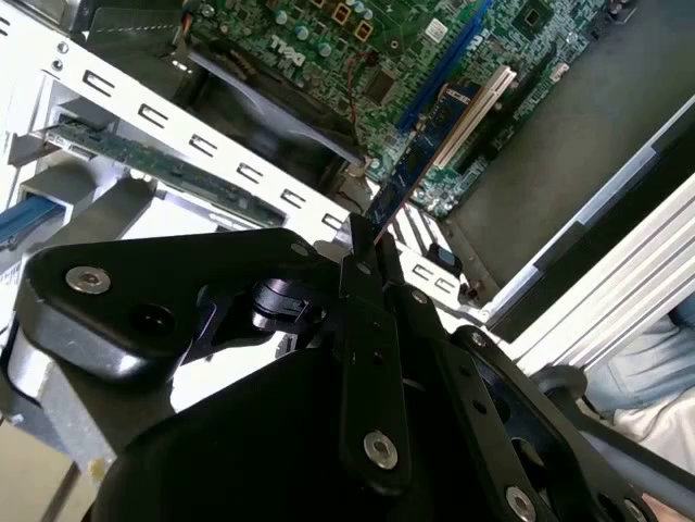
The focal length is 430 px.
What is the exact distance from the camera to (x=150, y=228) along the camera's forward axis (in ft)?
1.224

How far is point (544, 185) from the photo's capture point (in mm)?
288

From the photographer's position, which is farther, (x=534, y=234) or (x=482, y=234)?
(x=482, y=234)

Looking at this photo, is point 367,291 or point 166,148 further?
point 166,148

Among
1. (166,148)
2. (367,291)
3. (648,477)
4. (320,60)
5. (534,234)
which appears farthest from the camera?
(648,477)

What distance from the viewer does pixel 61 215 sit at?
13.01 inches

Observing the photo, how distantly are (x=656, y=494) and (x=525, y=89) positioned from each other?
41.8 cm

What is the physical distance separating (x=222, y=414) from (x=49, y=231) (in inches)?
13.24

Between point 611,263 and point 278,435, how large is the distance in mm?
457

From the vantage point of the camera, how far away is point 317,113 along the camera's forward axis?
24.9 cm

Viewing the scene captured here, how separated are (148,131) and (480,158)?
26.0 cm

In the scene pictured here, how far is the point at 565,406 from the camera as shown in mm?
484

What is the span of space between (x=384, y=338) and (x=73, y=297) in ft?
0.185

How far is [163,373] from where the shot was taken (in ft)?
0.226

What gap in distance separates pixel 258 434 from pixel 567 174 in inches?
10.72

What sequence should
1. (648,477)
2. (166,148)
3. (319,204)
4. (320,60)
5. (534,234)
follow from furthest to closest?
(648,477)
(166,148)
(320,60)
(534,234)
(319,204)

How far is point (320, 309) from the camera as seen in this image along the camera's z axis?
111mm

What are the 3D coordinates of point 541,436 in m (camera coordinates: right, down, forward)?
(0.043, 0.039, 0.093)

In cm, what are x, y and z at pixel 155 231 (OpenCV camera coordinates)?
(-16.7, -2.5, 37.4)

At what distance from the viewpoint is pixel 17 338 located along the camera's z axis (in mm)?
70

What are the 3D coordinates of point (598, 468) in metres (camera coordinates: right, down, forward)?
(0.051, 0.042, 0.086)

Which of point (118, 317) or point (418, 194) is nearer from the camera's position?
point (118, 317)

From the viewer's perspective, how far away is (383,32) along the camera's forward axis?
0.989ft
